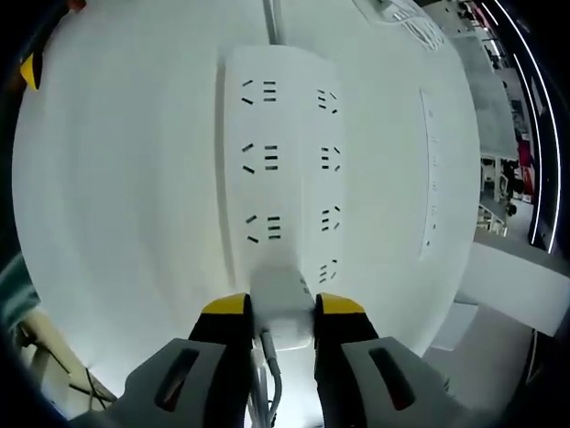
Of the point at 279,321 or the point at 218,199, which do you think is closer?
the point at 279,321

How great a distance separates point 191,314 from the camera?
14.1 cm

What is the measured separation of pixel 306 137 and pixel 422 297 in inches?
17.53

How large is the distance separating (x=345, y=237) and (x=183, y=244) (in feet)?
0.487

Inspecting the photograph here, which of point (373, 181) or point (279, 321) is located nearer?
point (279, 321)

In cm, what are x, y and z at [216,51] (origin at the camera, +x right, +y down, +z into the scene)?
(-5.5, -13.1, 10.7)

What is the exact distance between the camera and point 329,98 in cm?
12.5

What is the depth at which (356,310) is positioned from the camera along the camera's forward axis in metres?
0.085

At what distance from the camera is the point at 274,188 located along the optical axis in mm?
120

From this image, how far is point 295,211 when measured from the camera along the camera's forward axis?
12.7 cm

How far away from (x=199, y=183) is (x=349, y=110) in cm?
15.3

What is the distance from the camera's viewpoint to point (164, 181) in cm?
11.7

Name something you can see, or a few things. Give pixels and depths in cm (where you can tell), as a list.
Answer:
- white blocky charger (283,312): 8.6 cm
- smooth white table (111,194)

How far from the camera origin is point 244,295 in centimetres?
9.5

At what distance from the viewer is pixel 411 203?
23.0 cm

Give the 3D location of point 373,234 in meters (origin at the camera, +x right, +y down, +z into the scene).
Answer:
(0.102, 0.023, 0.205)

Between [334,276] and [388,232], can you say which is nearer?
[334,276]

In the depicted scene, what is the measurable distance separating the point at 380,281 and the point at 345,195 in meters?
0.146
